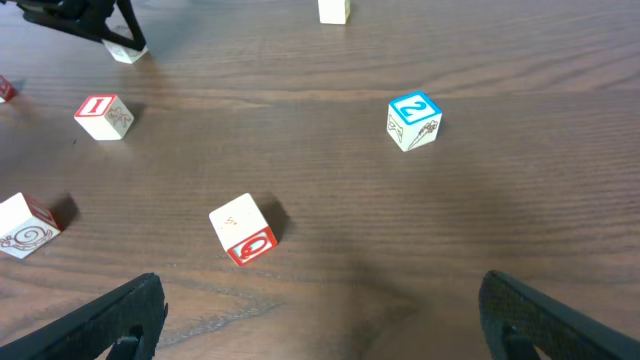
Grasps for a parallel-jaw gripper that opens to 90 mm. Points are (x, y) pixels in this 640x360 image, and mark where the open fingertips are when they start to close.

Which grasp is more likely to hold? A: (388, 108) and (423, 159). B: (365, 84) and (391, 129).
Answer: A

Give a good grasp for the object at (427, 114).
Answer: [[375, 147], [449, 118]]

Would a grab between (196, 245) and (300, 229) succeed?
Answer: Yes

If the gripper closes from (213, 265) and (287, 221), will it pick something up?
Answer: Yes

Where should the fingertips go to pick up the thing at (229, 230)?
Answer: [[212, 255], [280, 215]]

